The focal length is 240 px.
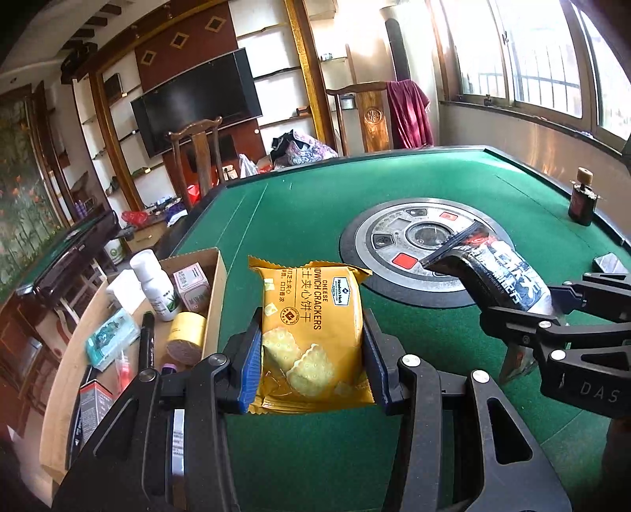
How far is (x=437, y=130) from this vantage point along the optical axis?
1.681 meters

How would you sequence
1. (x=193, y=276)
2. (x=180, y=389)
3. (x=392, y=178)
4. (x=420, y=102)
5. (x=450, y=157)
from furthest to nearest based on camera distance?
(x=420, y=102) > (x=450, y=157) > (x=392, y=178) > (x=193, y=276) > (x=180, y=389)

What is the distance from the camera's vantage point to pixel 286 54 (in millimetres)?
1590

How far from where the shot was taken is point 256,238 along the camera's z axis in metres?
0.364

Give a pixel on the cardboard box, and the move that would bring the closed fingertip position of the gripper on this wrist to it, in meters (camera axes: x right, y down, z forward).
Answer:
(217, 292), offset (-0.097, 0.001, 0.104)

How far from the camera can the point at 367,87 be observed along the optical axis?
1.031 metres

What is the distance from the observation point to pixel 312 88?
5.730 ft

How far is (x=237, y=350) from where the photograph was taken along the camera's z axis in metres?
0.085

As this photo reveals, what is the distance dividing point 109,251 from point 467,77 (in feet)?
13.150

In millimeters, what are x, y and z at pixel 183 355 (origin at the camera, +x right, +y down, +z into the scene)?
(-111, 84, 176)

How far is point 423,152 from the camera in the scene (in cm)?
58.8

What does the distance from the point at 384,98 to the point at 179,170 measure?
1.073 meters

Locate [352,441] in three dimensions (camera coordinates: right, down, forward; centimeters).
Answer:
(2.6, 11.9, 12.2)

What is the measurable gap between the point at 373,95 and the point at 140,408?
4.602ft

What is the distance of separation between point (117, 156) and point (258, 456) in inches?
118.50

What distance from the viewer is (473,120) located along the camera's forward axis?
128.9 centimetres

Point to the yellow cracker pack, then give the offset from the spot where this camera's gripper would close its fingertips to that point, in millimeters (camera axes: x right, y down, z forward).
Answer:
(312, 335), offset (0, -1, -30)

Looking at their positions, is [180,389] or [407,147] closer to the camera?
[180,389]

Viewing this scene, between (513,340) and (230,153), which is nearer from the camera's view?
(513,340)

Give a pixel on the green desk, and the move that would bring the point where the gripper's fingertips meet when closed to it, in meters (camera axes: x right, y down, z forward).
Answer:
[300, 221], offset (-0.019, -0.092, 0.251)
